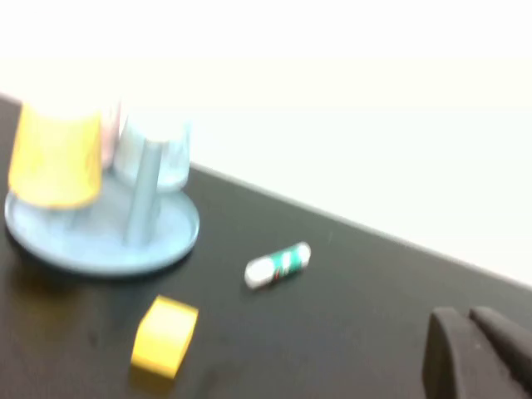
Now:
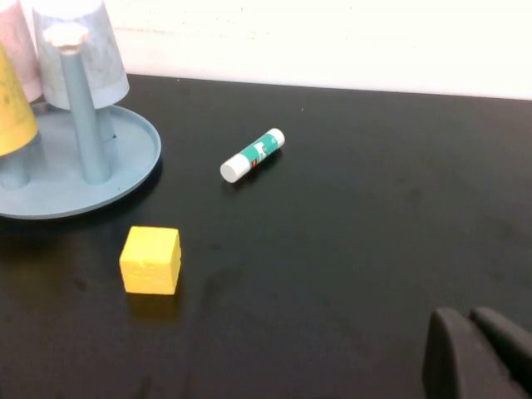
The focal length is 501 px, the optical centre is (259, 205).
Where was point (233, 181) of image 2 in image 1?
[253, 287]
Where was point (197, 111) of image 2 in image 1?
[236, 210]
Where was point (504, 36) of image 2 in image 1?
[526, 225]
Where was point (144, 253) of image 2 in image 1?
[162, 326]
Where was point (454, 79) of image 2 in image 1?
[473, 249]
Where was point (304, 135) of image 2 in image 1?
[327, 260]
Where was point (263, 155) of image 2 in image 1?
[287, 269]
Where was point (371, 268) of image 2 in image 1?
out of view
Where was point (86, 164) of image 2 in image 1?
[129, 230]
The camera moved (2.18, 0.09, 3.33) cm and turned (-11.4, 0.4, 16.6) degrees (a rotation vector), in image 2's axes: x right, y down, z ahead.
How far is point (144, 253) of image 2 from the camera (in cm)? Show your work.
Same point in image 1: (162, 326)
Lens distortion: small
With the camera's turn undone = (162, 326) rotated by (11.4, -0.4, -16.6) degrees = (185, 248)
Parallax in x = 185 - 144 = 41 px
Pixels from centre = 185 - 259 = -74 px
Depth = (focal length × move right - pixels from centre × move ahead) / parallax = (501 × 2.18 - (-74) × 3.33) / 41 = (1092.18 - (-246.42)) / 41 = 1338.6 / 41 = 32.6 cm
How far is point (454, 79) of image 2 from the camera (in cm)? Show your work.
Same point in image 1: (473, 249)
Lens distortion: small
With the camera's turn undone = (473, 249) rotated by (11.4, -0.4, -16.6) degrees = (461, 87)
Parallax in y = 87 - 79 = 8 px, too small to triangulate
Depth by eye ≈ 57.2 cm
